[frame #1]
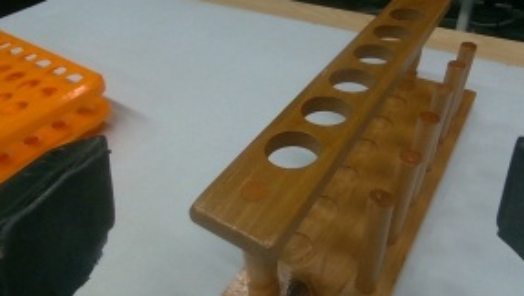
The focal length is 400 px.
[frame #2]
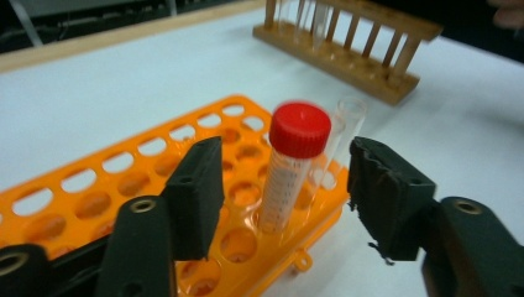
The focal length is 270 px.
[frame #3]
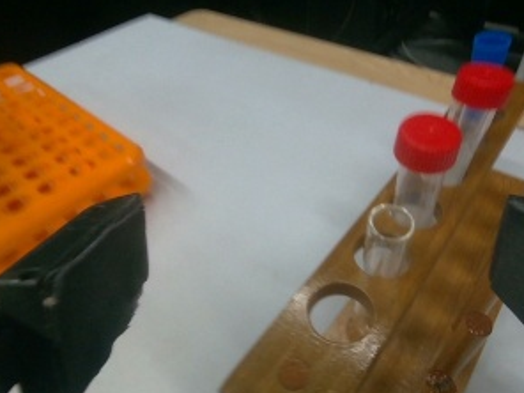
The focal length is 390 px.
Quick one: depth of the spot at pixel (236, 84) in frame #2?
324 millimetres
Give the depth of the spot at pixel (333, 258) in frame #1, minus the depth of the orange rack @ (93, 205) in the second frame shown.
56 millimetres
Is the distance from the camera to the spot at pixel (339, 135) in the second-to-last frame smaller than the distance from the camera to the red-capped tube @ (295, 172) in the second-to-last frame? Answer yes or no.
no
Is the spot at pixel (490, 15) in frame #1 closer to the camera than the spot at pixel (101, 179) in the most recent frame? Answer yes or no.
no
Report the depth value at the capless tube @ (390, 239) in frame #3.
124 millimetres
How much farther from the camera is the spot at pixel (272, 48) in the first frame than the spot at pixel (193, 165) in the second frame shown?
329 millimetres
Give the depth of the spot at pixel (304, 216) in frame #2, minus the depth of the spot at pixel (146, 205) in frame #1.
-110 millimetres
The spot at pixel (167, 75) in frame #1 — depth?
385 millimetres
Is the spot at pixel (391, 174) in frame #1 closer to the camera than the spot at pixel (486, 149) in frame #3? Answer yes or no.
no
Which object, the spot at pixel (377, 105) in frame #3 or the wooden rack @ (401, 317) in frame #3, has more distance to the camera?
the spot at pixel (377, 105) in frame #3
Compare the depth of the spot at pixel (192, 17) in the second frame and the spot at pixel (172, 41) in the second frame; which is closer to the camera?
the spot at pixel (172, 41) in the second frame
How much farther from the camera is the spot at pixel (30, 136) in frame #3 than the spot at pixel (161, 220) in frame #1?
56 millimetres
